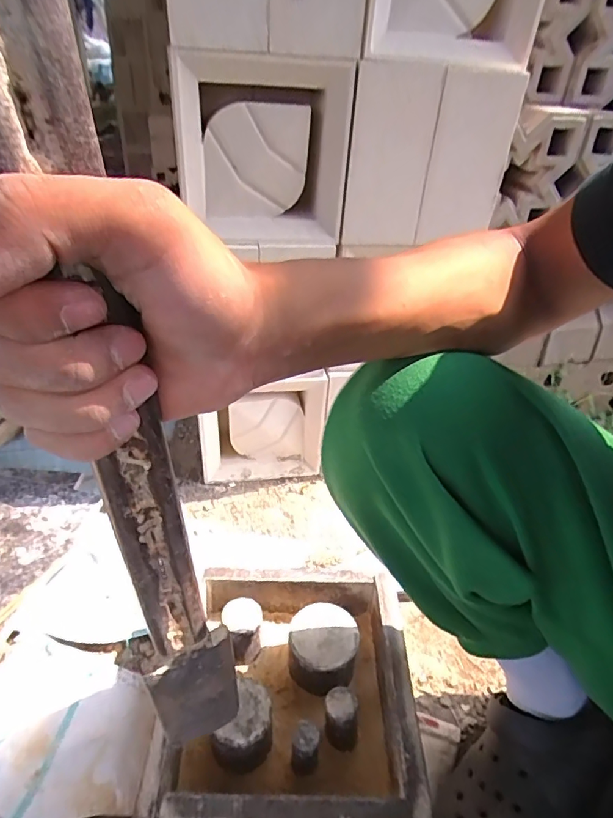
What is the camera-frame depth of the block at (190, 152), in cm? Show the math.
Edges: (334, 61), (335, 243)
Physical span parallel to the image plane: about 23.4 cm
Span in pixels = sqrt((335 - 334)^2 + (243 - 61)^2) = 182 px
Focal length: about 480 px
Distance = focal length * physical span / span in pixels = 480 * 23.4 / 182 = 61.7 cm
